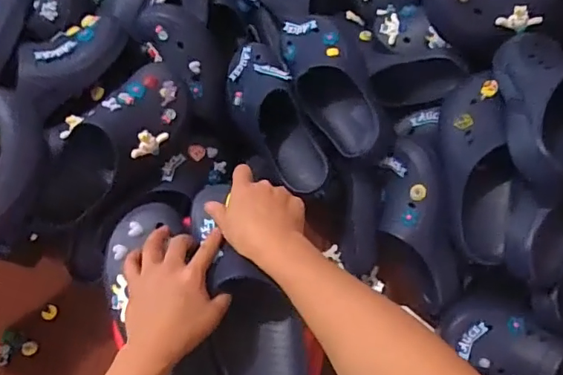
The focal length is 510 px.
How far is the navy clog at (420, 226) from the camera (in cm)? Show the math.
Endpoints: (398, 138), (432, 316)
True size ~ 29.0 cm
Apparent size = sqrt((432 - 398)**2 + (316 - 138)**2) = 181 px
Distance from the camera = focal length * true size / apparent size = 510 * 29.0 / 181 = 81.7 cm
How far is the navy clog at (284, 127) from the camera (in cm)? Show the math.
Endpoints: (242, 45), (309, 195)
True size ~ 26.3 cm
Apparent size = sqrt((309 - 242)**2 + (195 - 45)**2) = 164 px
Distance from the camera = focal length * true size / apparent size = 510 * 26.3 / 164 = 81.8 cm
